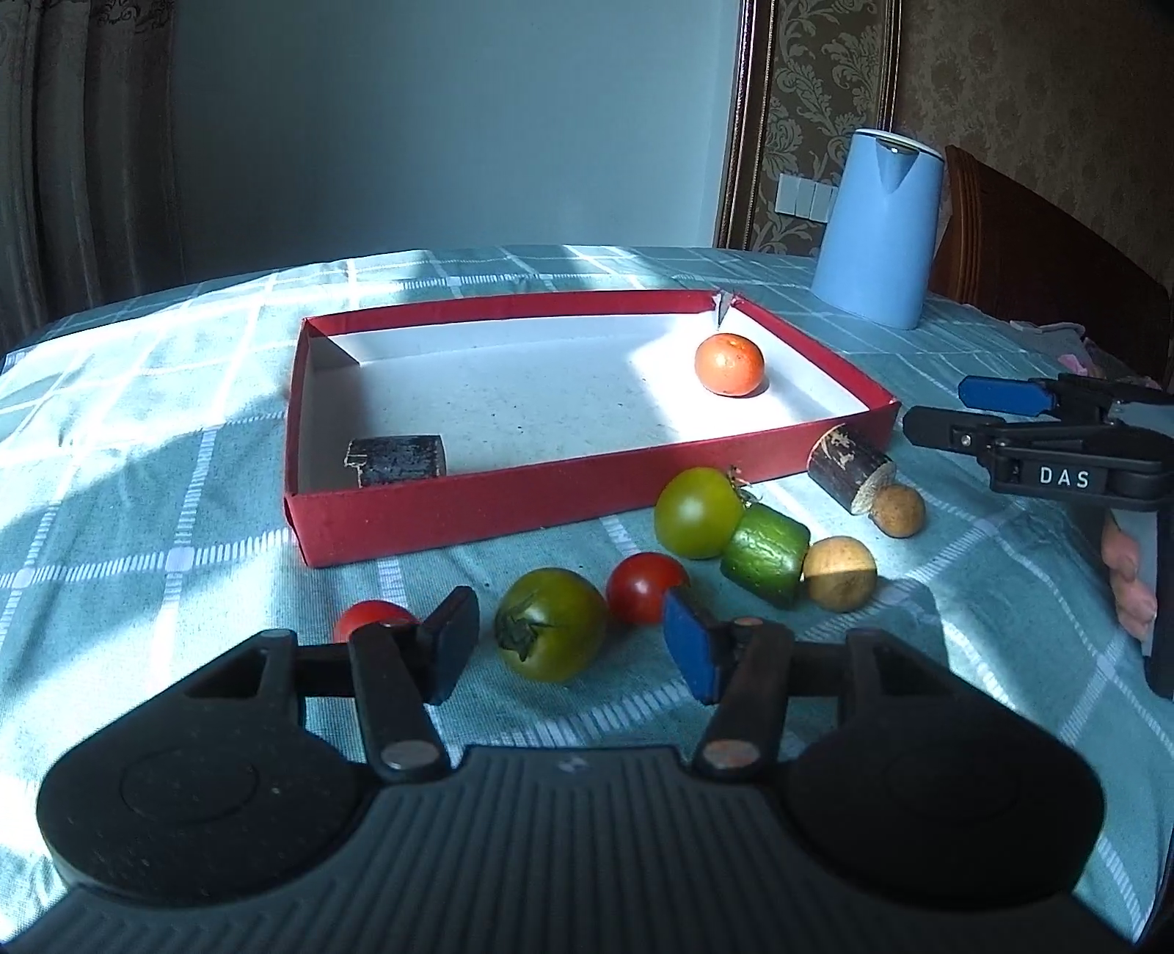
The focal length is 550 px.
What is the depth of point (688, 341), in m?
0.395
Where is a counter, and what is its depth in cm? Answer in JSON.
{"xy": [147, 456], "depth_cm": 22.4}
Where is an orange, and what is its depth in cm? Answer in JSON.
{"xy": [728, 364], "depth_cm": 31.4}
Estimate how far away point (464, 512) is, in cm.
19.1
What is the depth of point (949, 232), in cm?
103.1
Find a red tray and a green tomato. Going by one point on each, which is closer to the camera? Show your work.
Red tray: pixel (514, 500), depth: about 19.6 cm
Green tomato: pixel (551, 624), depth: about 14.6 cm
Compare the depths: 14.6 < 19.6
Closer: green tomato
